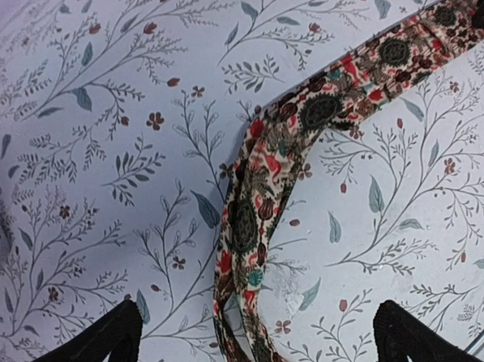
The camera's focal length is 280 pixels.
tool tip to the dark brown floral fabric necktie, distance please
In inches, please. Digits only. 7.0
